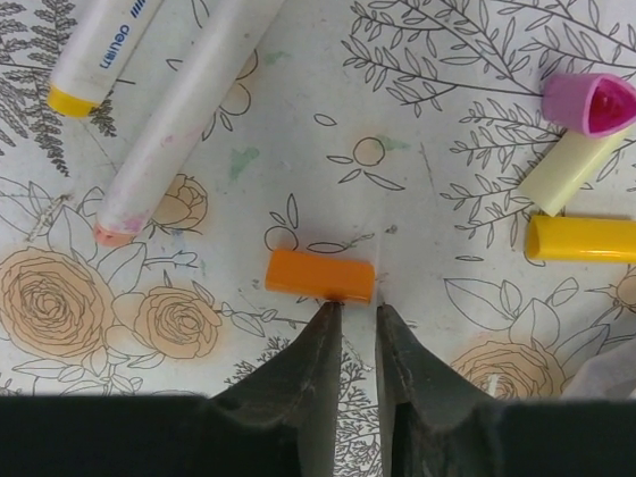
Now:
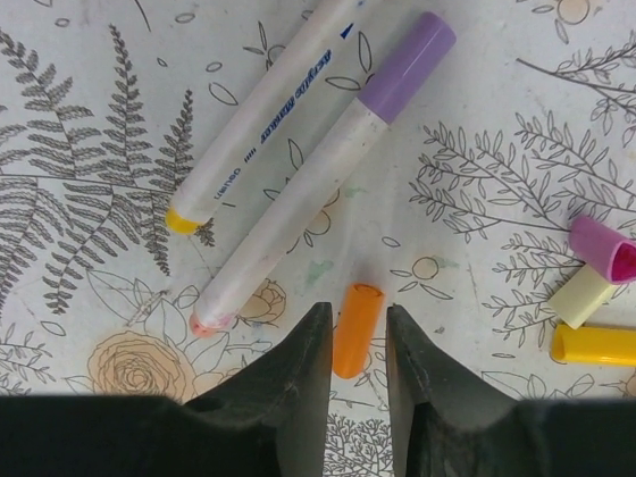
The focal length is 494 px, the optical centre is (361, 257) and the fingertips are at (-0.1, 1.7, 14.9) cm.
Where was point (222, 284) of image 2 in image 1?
[123, 178]
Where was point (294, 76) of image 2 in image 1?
out of view
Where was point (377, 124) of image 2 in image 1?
out of view
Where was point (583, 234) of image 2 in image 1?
[557, 95]
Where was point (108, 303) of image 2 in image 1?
[2, 214]
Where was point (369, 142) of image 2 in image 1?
out of view
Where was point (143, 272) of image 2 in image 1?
[37, 172]
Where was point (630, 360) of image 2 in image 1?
[622, 254]
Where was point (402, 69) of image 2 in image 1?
out of view
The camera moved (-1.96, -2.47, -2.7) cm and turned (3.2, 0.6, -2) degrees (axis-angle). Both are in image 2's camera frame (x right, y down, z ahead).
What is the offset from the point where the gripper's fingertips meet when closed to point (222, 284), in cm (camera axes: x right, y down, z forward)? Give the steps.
In image 1: (123, 178)
Lens distortion: small
Corrected for the turn = (123, 178) rotated by (-3.2, -0.6, 2) degrees = (121, 197)
Shift in x = 121 - 222 = -101 px
Pixels from centre = 121 - 361 = -240 px
Depth = (focal length * move right - pixels from centre * move ahead) / shift = (494 * (-1.96) - (-240) * (-2.7)) / (-101) = (-968.24 - 648) / (-101) = -1616.24 / (-101) = 16.0 cm
Right of the camera = (x - centre x) * depth / focal length = (222 - 361) * 16.0 / 494 = -4.5 cm
Down from the camera = (y - centre y) * depth / focal length = (284 - 257) * 16.0 / 494 = 0.9 cm
From the fingertips = (right, down, depth) - fingertips = (-4.5, 0.9, 16.0) - (-0.1, 1.7, 14.9) = (-4.4, -0.8, 1.1) cm
Between the fingers? maybe
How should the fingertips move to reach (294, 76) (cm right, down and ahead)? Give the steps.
In image 1: out of view, so can't triangulate
Depth ≈ 13.7 cm
Right of the camera = (x - centre x) * depth / focal length = (294 - 361) * 13.7 / 494 = -1.9 cm
Down from the camera = (y - centre y) * depth / focal length = (76 - 257) * 13.7 / 494 = -5.0 cm
From the fingertips = (right, down, depth) - fingertips = (-1.9, -5.0, 13.7) - (-0.1, 1.7, 14.9) = (-1.8, -6.7, -1.2) cm
Between the fingers? no
